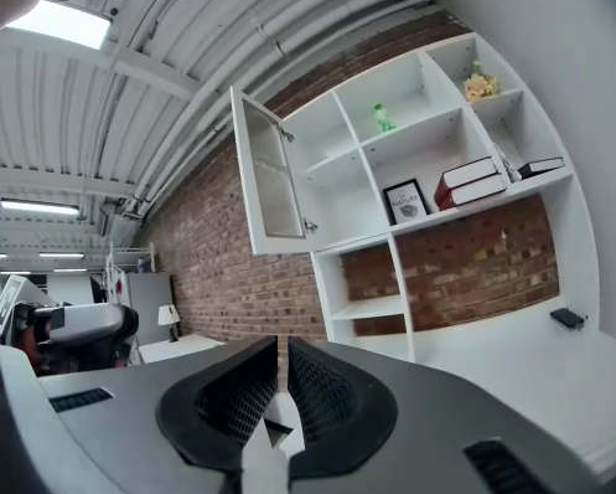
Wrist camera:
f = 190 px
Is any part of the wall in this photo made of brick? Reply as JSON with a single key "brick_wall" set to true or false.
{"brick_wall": true}

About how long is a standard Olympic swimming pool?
An Olympic swimming pool is 50 metres long.

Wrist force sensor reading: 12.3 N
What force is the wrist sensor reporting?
12.3 N

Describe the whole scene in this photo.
The view looks out over a dark gripper toward a white shelving unit against a brick wall, with books, a framed picture, a green bottle and some flowers on its shelves. One glass-fronted cabinet door is hanging open. To the left, the room stretches back under a white corrugated ceiling with pipes and bright lights, past a small lamp on a white surface.

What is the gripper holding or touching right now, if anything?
The gripper doesn't appear to be holding or touching anything.

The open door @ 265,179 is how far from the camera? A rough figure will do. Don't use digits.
Fifty-seven centimetres.

